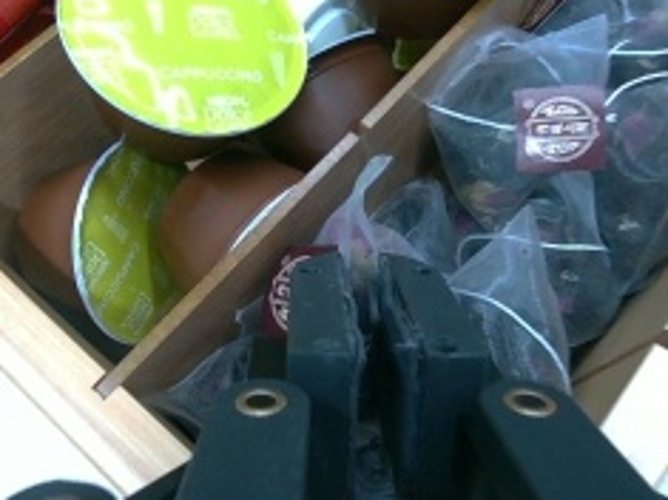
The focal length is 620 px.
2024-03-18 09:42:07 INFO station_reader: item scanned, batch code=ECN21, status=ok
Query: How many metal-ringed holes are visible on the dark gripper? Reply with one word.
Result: Two
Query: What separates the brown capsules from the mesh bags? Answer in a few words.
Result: A wooden divider
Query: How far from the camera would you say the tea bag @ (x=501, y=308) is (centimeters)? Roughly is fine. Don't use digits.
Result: Twelve centimetres.
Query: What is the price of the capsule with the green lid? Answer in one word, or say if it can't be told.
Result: Unknown
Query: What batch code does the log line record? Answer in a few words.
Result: ECN21
